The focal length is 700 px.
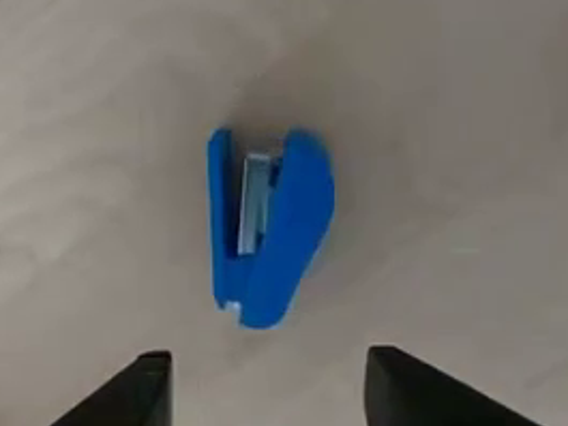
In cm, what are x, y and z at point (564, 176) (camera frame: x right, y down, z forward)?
(5.7, -0.7, 15.1)

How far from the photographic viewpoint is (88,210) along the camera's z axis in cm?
15.4

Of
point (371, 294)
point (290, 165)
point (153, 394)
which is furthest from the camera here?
point (371, 294)

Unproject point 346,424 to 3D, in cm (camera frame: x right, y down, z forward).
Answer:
(1.5, 5.2, 17.1)

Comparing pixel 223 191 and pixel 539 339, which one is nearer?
pixel 223 191

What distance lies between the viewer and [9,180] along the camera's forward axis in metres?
0.153

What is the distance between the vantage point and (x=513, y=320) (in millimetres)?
161

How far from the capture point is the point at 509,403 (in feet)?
0.551

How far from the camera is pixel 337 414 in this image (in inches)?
6.69

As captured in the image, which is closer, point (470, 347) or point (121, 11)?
point (121, 11)

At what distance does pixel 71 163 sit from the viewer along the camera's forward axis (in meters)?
0.151

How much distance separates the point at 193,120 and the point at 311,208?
34 millimetres

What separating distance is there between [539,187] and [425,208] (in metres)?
0.023

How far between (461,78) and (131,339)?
94 mm

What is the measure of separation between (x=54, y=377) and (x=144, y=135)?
0.068 meters

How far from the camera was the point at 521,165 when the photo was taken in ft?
0.491

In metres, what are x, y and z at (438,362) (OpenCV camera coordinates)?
(0.035, 0.035, 0.165)

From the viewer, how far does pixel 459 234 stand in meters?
0.154

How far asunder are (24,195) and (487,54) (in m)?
0.103

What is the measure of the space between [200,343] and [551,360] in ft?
0.267

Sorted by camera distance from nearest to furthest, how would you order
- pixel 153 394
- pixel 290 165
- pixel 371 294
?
1. pixel 153 394
2. pixel 290 165
3. pixel 371 294

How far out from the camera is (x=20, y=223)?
0.156 meters

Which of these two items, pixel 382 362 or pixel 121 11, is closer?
pixel 382 362
